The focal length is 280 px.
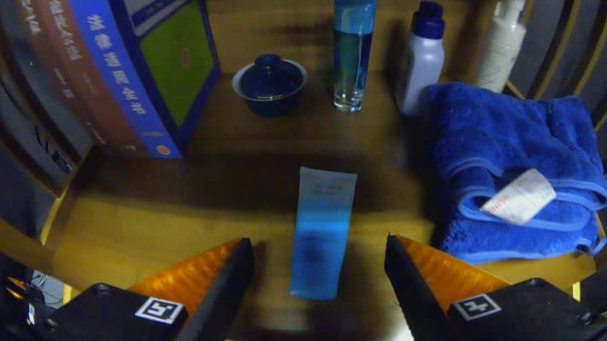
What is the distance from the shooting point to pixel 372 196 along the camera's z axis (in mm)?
232

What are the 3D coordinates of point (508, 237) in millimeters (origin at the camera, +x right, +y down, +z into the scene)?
(126, 54, 137)

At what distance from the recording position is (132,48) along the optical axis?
0.542 feet

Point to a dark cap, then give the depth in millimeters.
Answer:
(428, 20), 187 millimeters

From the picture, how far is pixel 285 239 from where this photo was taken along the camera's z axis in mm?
213

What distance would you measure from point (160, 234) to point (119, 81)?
0.15 m

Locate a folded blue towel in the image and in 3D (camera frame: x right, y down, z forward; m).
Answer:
[512,170], at (0.135, 0.006, 0.146)

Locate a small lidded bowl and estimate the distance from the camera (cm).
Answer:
(270, 84), 25.4 cm

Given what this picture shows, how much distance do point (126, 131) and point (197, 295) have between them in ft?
0.71

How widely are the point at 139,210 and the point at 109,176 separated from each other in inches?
2.81

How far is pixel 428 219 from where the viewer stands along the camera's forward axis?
213 millimetres

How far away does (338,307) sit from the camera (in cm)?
17.6

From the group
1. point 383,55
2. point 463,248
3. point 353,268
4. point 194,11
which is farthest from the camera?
point 383,55

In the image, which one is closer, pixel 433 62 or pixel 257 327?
pixel 257 327

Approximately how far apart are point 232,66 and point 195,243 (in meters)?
0.27

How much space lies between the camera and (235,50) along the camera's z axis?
12.88 inches

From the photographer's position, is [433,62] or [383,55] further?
[383,55]

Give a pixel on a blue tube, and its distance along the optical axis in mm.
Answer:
(321, 232), 208 mm

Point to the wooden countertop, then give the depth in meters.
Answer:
[144,222], 0.223 meters

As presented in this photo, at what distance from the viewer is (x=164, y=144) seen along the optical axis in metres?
0.25

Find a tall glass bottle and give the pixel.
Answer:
(353, 54)

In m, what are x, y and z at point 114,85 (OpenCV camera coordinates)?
(-0.160, -0.074, 0.185)

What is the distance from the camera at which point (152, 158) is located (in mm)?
269
